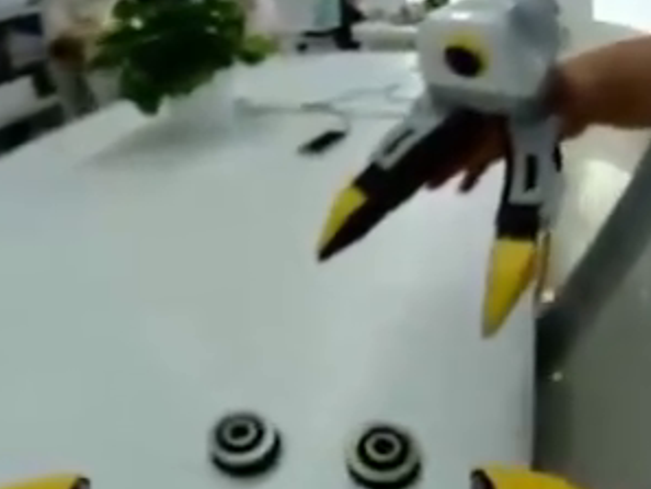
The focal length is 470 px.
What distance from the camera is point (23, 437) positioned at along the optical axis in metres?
0.267

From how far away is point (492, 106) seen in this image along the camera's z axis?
25.7 centimetres

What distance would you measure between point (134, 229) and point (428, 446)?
17.40 inches

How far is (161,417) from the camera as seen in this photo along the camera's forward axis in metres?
0.293

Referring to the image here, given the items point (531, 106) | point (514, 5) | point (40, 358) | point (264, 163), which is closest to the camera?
point (514, 5)

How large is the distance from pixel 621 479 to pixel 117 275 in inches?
18.94

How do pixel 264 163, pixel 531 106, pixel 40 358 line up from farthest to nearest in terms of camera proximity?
1. pixel 264 163
2. pixel 40 358
3. pixel 531 106

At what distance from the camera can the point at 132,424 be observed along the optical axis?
286 mm

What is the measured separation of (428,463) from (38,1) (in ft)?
8.964

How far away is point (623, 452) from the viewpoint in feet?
0.710

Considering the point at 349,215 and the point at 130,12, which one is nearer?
the point at 349,215

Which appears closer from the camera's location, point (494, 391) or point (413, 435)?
point (413, 435)

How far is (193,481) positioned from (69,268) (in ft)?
1.093

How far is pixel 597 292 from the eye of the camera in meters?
0.318

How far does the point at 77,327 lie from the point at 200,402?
0.534ft

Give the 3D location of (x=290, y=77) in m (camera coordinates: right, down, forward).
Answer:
(-0.102, -0.522, 1.393)

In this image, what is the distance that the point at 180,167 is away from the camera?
2.429ft

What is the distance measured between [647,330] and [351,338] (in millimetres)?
222

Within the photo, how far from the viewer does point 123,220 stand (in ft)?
1.898

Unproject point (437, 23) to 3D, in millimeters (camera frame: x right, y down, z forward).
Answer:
(64, -121, 230)

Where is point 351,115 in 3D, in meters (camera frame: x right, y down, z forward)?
(0.058, -0.268, 0.942)

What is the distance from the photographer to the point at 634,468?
20.2cm

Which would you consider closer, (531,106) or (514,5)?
(514,5)
